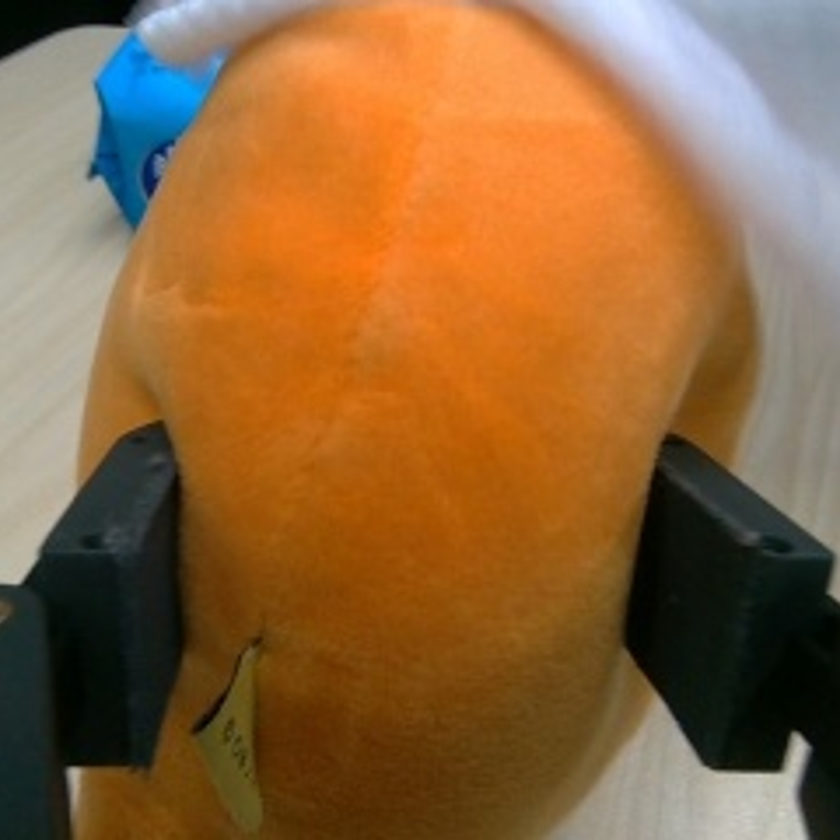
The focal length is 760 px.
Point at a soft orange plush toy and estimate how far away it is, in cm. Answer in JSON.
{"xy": [428, 316], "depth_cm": 7.2}
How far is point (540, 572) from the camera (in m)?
0.074
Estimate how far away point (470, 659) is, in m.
0.074
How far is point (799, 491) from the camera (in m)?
0.202
